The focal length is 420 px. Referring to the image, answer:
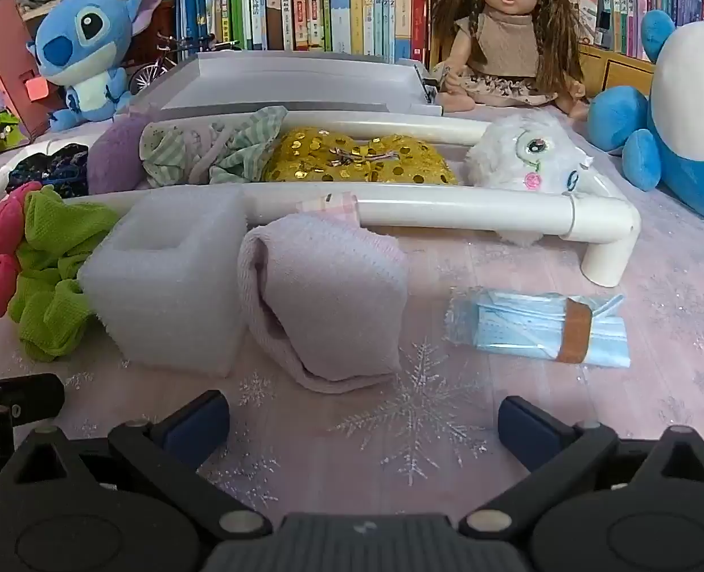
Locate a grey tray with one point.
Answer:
(292, 83)

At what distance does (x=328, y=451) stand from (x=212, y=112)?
0.967 ft

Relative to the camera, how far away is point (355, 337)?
0.478ft

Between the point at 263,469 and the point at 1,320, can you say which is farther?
the point at 1,320

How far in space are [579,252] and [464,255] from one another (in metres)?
0.074

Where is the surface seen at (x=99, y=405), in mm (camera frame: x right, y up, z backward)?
(-107, -49, -151)

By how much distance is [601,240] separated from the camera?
7.37 inches

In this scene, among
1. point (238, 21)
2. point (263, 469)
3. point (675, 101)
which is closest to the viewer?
point (263, 469)

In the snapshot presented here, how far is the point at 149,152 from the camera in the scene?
21.9cm

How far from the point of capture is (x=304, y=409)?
15.3 centimetres

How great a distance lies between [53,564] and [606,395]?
0.188 meters

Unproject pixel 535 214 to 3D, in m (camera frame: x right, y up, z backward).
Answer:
(0.086, 0.034, -0.185)

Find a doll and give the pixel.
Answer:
(506,27)

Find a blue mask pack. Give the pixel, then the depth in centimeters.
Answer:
(537, 325), 17.0 centimeters

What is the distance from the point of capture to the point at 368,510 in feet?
0.406

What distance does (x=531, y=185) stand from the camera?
0.213m

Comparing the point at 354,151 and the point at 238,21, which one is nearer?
the point at 354,151

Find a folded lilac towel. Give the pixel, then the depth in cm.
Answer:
(326, 305), 14.3 cm

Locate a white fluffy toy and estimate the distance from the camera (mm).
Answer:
(531, 155), 217 mm

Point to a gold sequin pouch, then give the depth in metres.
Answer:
[361,160], 0.232 metres

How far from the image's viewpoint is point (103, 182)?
0.705 ft

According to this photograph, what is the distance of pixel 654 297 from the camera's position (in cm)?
19.6

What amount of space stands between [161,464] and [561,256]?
8.86 inches
